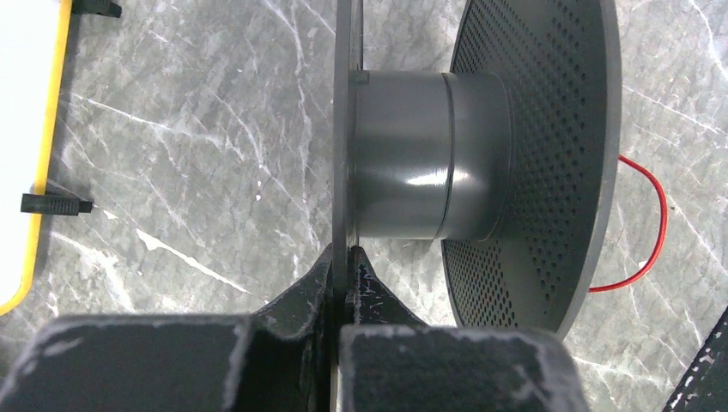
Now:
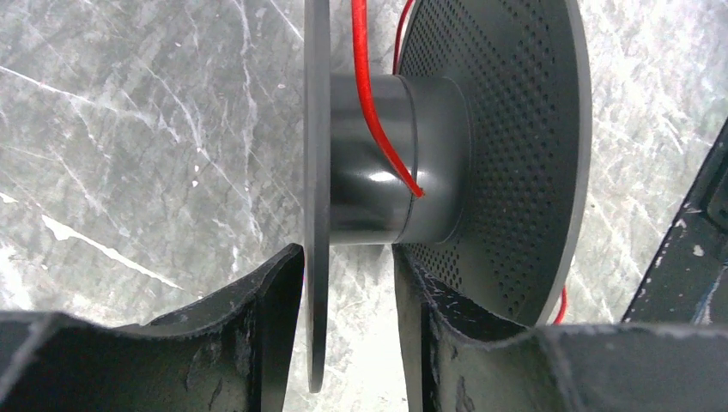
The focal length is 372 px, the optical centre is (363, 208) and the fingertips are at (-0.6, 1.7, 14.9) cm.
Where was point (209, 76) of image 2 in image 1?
[268, 97]
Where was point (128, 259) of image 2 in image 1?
[204, 267]
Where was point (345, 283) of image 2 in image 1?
[399, 290]
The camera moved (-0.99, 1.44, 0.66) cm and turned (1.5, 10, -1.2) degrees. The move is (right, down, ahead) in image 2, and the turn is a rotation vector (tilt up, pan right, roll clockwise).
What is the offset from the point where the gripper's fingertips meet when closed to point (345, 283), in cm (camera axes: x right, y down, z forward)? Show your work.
Match in image 1: (399, 290)
Lens distortion: small
Corrected for the turn = (399, 290) rotated by (-1.5, -10, 1.2) degrees = (332, 300)
Parallax in y = 300 - 283 = 17 px
Pixels from centre = 300 - 208 = 92 px
Depth = (focal length * move down - pixels from centre * move ahead) / parallax = (372 * 1.44 - 92 * 0.66) / 17 = (535.68 - 60.72) / 17 = 474.96 / 17 = 27.9 cm
Right of the camera = (x - centre x) * depth / focal length = (345 - 363) * 27.9 / 372 = -1.3 cm
Down from the camera = (y - centre y) * depth / focal length = (283 - 208) * 27.9 / 372 = 5.6 cm
From the fingertips = (right, down, depth) - fingertips = (-1.3, 5.6, 27.9) - (-0.6, 1.7, 14.9) = (-0.7, 3.9, 13.0) cm
Between the fingers? no
